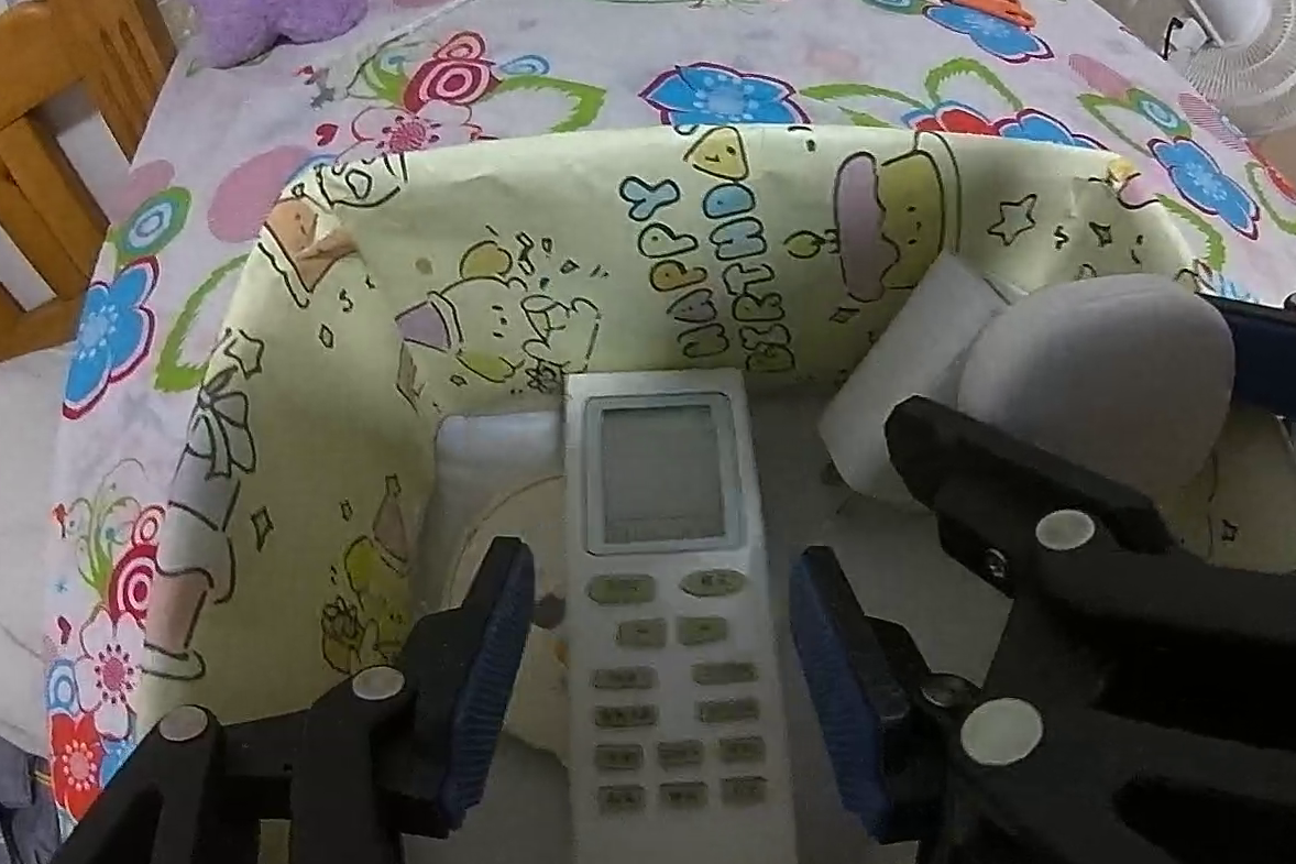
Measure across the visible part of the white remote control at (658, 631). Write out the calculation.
Physical size: about 4.2 cm
Edges: (564, 637), (772, 625)
Size in pixels = sqrt((772 - 564)^2 + (637 - 625)^2) = 208 px
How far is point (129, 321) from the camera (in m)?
0.23
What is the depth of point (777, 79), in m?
0.30
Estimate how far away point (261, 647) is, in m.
0.09
